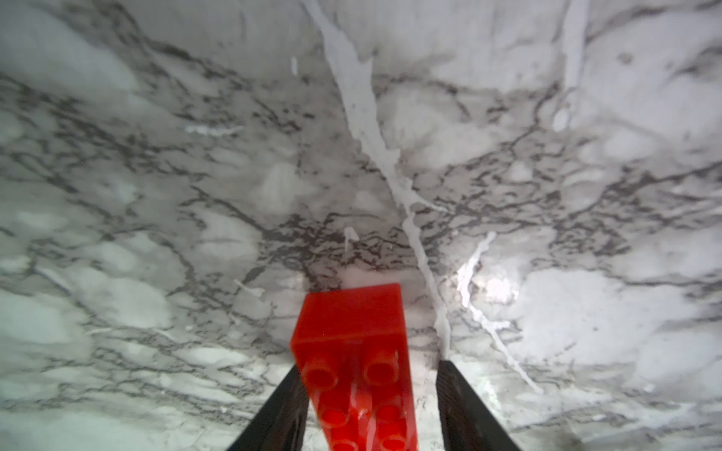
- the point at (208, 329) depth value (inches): 3
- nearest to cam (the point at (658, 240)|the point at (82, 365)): point at (658, 240)
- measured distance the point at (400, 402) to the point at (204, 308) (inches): 3
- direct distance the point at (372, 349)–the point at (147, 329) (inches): 3
